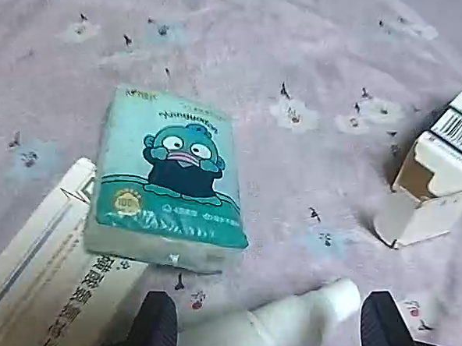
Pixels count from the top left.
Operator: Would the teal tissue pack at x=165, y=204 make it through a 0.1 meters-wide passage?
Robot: yes
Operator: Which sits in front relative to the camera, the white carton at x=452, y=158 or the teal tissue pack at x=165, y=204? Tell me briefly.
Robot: Pretty sure it's the teal tissue pack.
